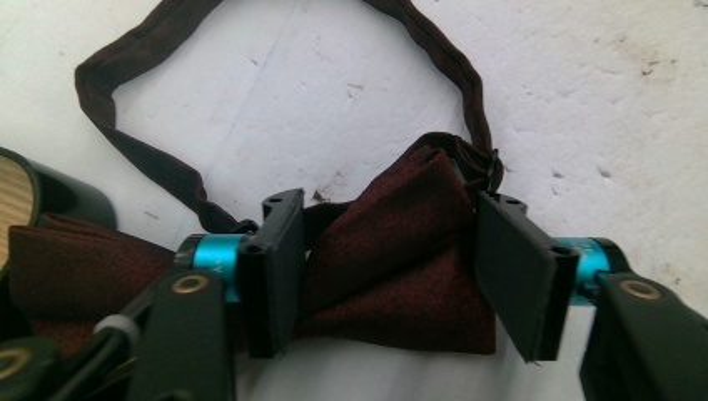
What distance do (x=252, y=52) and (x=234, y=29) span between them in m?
0.014

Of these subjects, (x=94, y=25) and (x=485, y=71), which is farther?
(x=94, y=25)

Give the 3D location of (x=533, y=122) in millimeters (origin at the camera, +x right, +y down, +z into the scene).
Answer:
(58, -25, 117)

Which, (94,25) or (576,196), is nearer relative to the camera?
(576,196)

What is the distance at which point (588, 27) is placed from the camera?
12.4 cm

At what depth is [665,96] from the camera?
115 millimetres

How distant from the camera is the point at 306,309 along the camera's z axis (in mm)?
89

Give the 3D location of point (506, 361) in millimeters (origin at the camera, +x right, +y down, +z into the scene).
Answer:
(42, 45, 100)

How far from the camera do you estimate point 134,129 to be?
13.0 cm

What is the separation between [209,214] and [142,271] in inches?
1.27

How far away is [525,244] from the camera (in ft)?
0.225

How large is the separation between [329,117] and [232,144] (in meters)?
0.035

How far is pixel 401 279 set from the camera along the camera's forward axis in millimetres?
88

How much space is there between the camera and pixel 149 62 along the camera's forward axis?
13.4cm

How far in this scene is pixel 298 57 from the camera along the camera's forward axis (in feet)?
0.433

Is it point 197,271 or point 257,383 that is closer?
point 197,271

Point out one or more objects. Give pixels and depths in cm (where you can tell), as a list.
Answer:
- white table cover [585,101]: 11.7 cm
- black wooden-floored tray [34,187]: 9.4 cm
- neck strap [167,167]: 12.2 cm
- dark red bow tie [393,259]

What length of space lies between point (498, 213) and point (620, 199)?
2.23 inches
